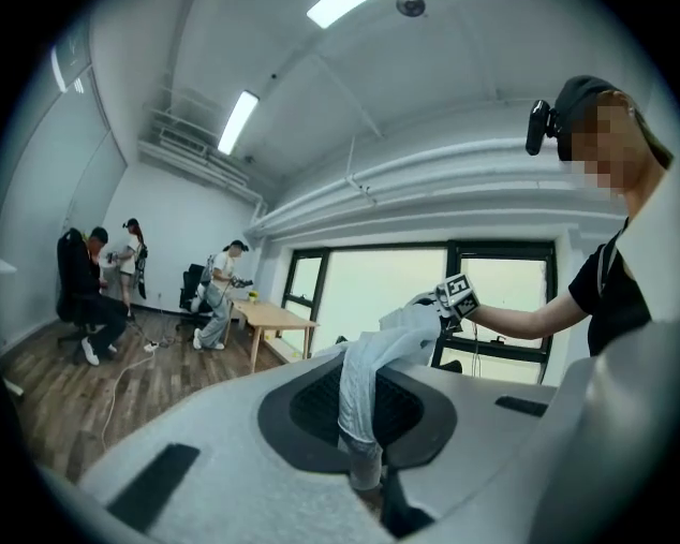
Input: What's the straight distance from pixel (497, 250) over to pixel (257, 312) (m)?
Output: around 2.396 m
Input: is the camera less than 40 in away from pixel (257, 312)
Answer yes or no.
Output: no
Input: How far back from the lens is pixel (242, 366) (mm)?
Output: around 1643 mm
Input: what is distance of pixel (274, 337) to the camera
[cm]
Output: around 264.2 cm
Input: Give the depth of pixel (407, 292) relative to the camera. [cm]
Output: around 153.2 cm
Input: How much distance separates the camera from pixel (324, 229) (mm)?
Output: around 2112 mm
